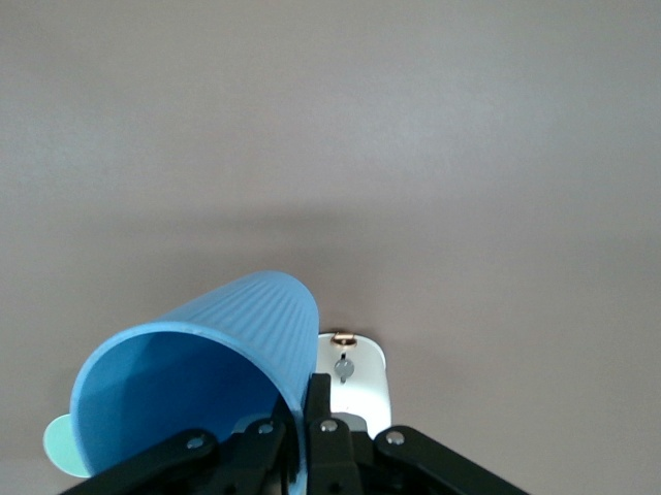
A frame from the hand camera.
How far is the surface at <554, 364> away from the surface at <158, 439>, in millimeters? 633 mm
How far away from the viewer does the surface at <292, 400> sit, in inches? 4.9 in
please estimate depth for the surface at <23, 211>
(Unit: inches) 24.2 in
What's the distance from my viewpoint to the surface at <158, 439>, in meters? 0.160 m
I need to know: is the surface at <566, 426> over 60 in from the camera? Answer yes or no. no
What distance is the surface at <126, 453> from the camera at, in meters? 0.147 m
